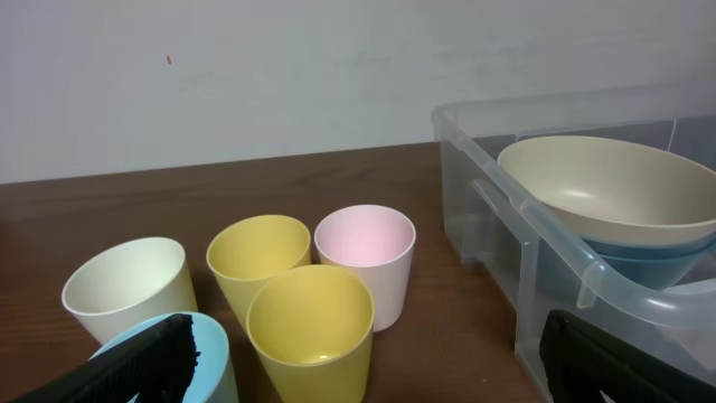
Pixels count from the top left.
Is the yellow cup at <260, 247> less than 10 cm from the gripper's fingertips? Reply YES or NO.
Answer: NO
Find the left/right offset of the white cup at <128, 287> relative to the tips of the gripper.
Answer: About 18.2 cm left.
How far should the end effector advance along its axis to be level with the white cup at <128, 287>?
Answer: About 15.3 cm along the axis.
